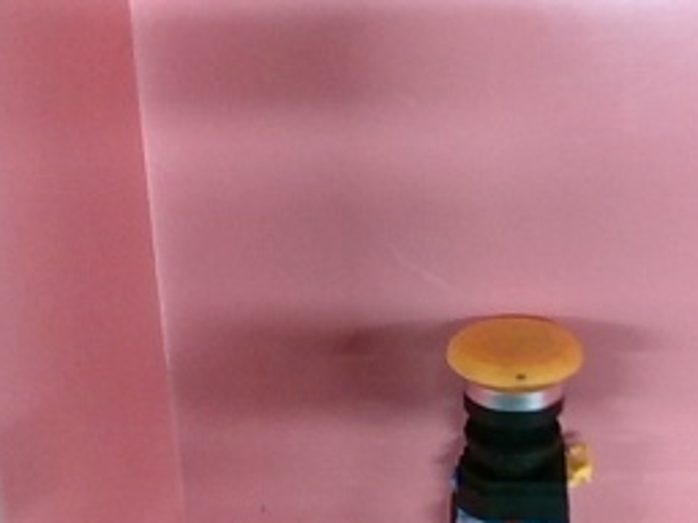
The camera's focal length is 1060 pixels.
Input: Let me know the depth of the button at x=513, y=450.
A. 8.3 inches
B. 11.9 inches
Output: B
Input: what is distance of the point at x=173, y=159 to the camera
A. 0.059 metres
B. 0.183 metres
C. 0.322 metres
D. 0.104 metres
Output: C
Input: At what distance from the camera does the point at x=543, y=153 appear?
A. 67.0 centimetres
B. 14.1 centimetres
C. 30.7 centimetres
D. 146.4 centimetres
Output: C
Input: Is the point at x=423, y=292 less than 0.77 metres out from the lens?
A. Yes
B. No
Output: A
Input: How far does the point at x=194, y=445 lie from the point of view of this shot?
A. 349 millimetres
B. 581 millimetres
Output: A
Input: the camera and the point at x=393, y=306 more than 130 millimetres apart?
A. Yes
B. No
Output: A
